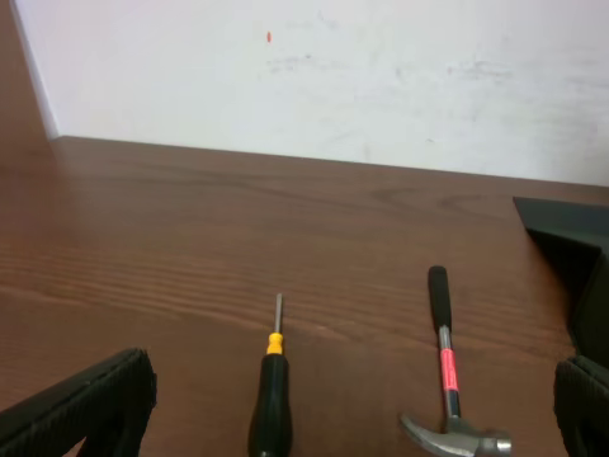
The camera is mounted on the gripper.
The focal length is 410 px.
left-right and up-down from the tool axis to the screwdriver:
left 5.3 cm; down 13.8 cm
